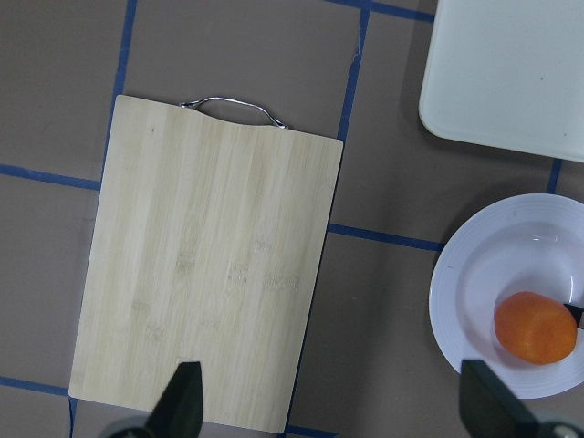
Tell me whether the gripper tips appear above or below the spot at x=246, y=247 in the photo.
below
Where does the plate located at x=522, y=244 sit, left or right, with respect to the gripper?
right
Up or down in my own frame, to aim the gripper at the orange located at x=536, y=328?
down
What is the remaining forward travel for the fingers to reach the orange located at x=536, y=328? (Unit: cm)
25.6
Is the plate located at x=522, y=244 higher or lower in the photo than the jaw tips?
higher
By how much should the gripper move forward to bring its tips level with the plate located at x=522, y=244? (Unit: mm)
310
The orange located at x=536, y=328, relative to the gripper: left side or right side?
right
